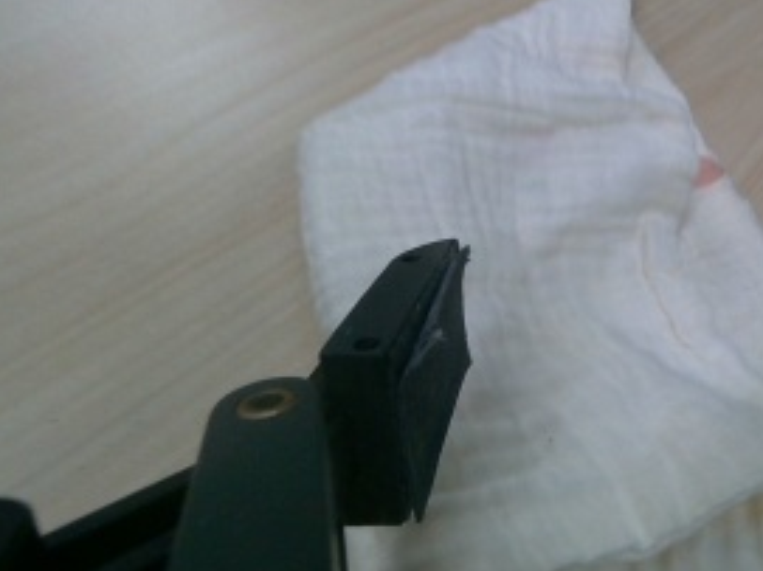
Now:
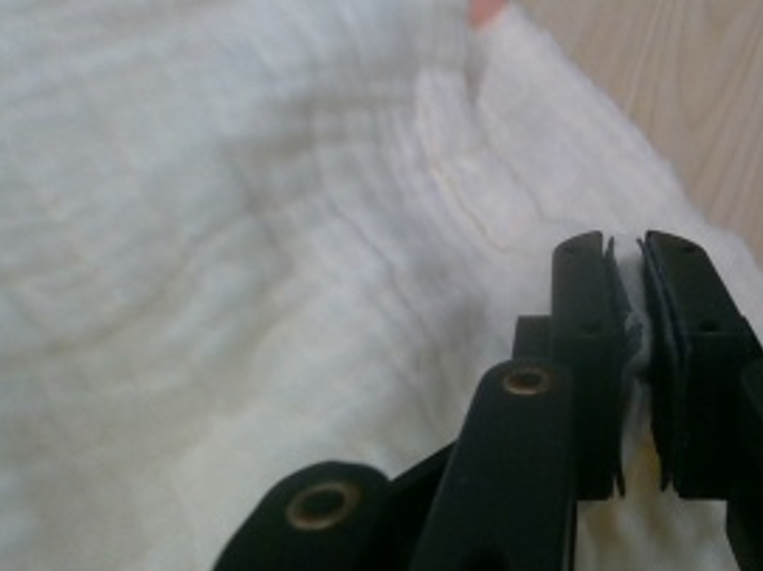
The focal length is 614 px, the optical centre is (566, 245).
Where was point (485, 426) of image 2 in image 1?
on the gripper
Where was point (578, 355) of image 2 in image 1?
on the gripper
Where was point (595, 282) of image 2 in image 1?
on the gripper
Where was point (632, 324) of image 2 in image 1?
on the gripper
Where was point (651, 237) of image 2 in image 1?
on the gripper
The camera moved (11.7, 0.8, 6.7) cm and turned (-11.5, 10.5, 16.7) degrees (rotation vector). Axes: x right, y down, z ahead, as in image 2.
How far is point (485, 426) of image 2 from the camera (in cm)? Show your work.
Same point in image 1: it moves with the camera, so can't triangulate
Depth by eye ≈ 6.1 cm
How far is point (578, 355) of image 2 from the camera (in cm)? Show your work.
Same point in image 1: it moves with the camera, so can't triangulate
Depth by eye ≈ 7.6 cm
